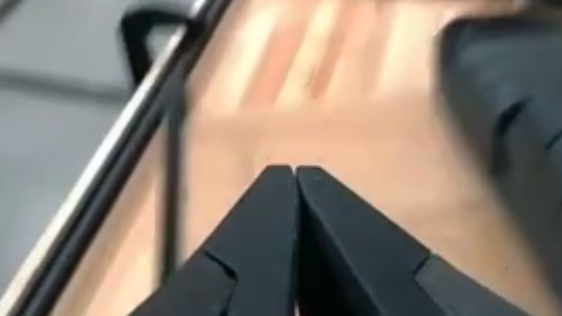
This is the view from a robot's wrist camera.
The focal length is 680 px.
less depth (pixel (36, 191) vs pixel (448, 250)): pixel (448, 250)
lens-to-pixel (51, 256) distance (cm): 53.1
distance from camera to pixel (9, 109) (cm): 196.8
